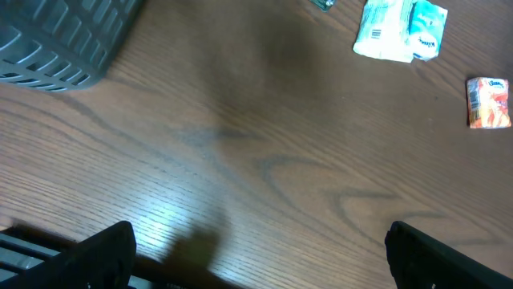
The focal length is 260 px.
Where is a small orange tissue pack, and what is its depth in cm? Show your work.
Location: (486, 89)
Opposite edges: (487, 78), (490, 128)
Apparent size = √((490 − 487)² + (128 − 78)²) = 50 px
Real size ≈ 7.7 cm
Depth = focal length × real size ÷ apparent size = 260 × 7.7 ÷ 50 = 40.0 cm
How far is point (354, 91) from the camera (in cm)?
37.3
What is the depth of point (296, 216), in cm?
34.7
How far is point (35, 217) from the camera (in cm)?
28.5
